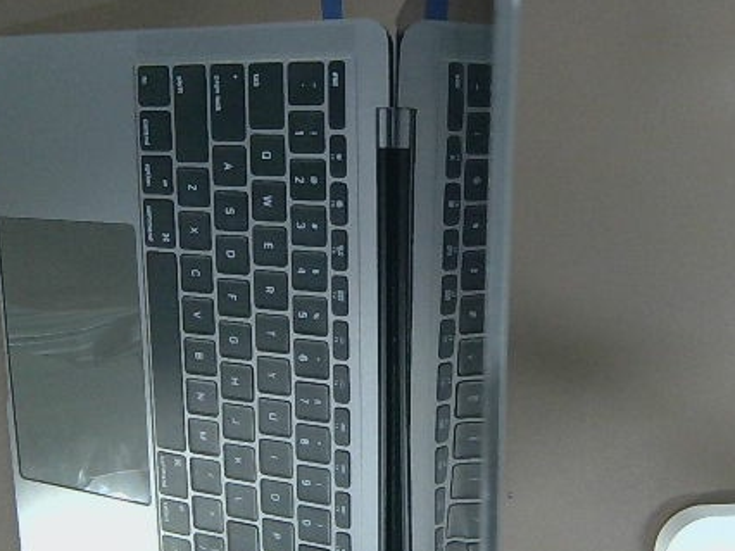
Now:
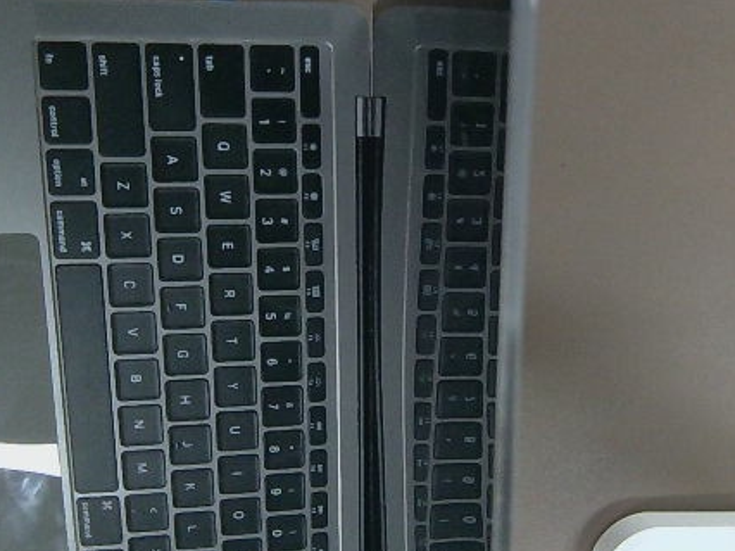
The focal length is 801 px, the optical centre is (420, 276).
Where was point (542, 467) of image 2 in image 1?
[610, 471]
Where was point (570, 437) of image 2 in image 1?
[631, 446]
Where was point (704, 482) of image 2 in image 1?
out of view
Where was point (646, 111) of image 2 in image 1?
[676, 182]
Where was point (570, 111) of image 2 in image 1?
[613, 187]
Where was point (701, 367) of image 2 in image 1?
out of view
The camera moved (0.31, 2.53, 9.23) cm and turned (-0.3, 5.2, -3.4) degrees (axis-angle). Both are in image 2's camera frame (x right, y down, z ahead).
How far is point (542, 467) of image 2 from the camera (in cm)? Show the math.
Same point in image 1: (610, 471)
Lens distortion: small
Corrected for the turn = (610, 471) rotated by (0.3, -5.2, 3.4) degrees = (523, 472)
Disparity in x = 523 − 542 = -19 px
Pixels from centre = 523 − 420 = 103 px
Depth = (focal length × move right − pixels from centre × move ahead) / disparity = (801 × 0.31 − 103 × 9.23) / (-19) = (248.31 − 950.69) / (-19) = -702.38 / (-19) = 37.0 cm
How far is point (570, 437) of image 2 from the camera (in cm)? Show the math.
Same point in image 1: (631, 446)
Lens distortion: small
Corrected for the turn = (631, 446) rotated by (0.3, -5.2, 3.4) degrees = (545, 448)
Disparity in x = 545 − 570 = -25 px
Pixels from centre = 545 − 420 = 125 px
Depth = (focal length × move right − pixels from centre × move ahead) / disparity = (801 × 0.31 − 125 × 9.23) / (-25) = (248.31 − 1153.75) / (-25) = -905.44 / (-25) = 36.2 cm
